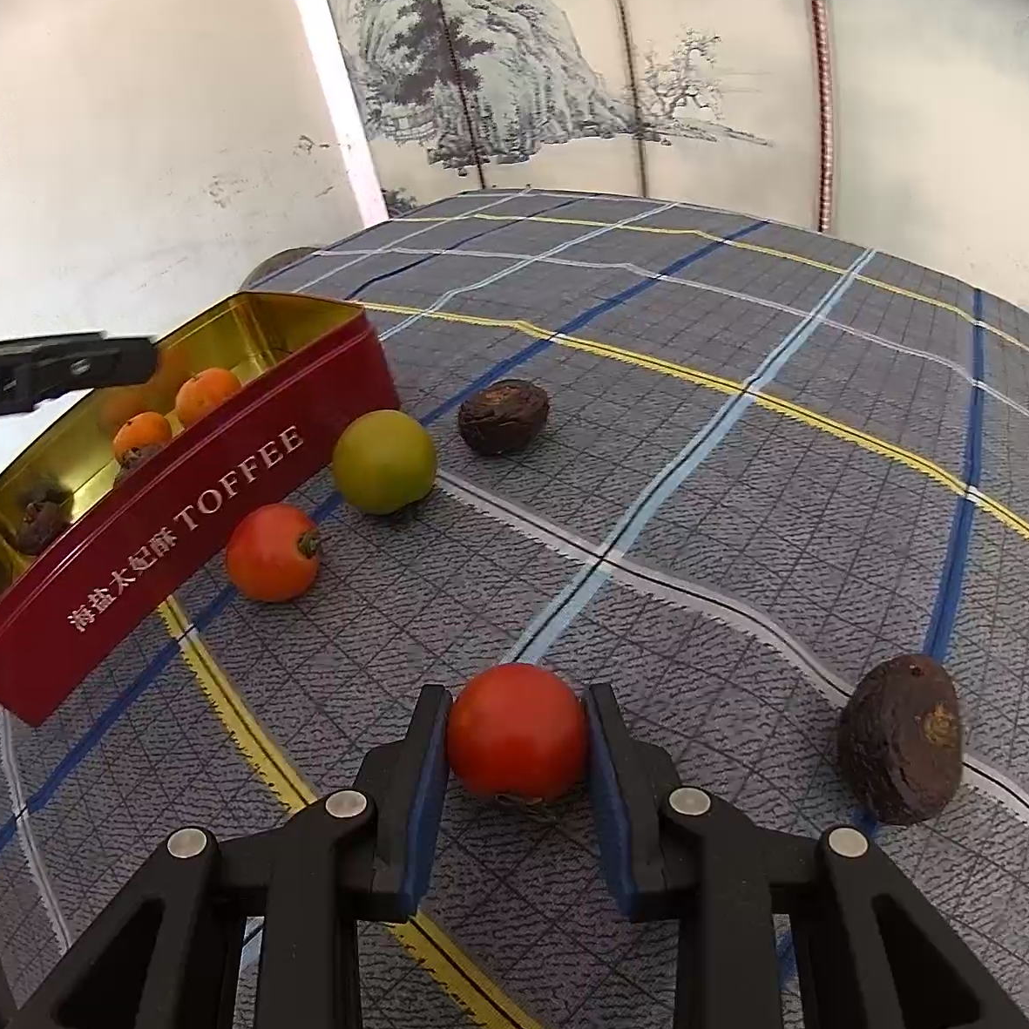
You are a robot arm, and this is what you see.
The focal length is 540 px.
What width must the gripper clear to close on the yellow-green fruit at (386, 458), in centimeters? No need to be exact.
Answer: 4 cm
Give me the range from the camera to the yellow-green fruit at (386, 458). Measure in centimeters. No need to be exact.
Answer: 17 cm
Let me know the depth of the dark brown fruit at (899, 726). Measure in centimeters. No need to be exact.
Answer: 9 cm
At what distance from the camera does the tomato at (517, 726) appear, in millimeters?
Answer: 100 mm
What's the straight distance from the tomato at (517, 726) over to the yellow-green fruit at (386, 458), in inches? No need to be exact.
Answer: 4 in
